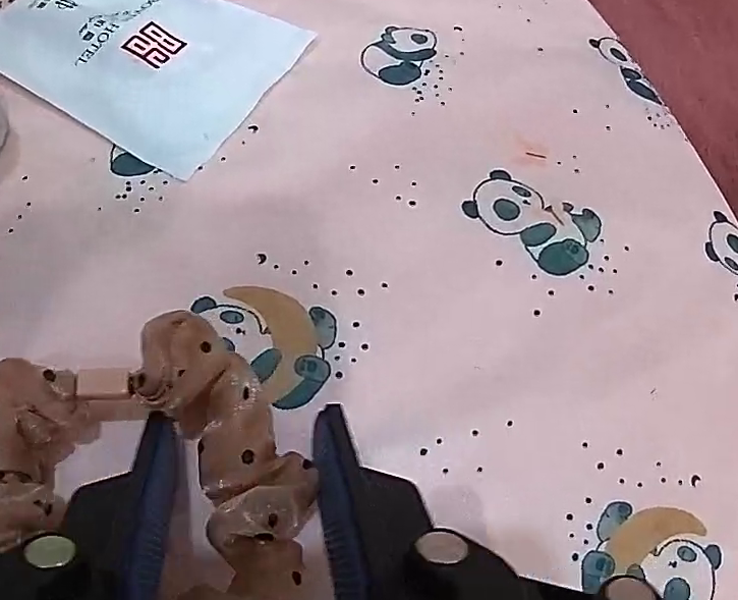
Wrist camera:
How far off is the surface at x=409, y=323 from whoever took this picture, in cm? The camera is separated from the surface at x=409, y=323 by 14.3 cm.
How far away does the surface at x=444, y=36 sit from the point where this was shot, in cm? In this image, the depth of the surface at x=444, y=36 is roughly 19.9 cm.
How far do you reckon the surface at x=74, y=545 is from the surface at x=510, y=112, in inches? Taking depth into account, the surface at x=74, y=545 and the surface at x=510, y=112 are 6.4 in apart.
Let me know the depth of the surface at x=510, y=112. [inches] Relative to the camera, the surface at x=510, y=112 sits at a depth of 7.1 in.
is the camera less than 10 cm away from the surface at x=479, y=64 No
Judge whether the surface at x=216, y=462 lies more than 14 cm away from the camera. No
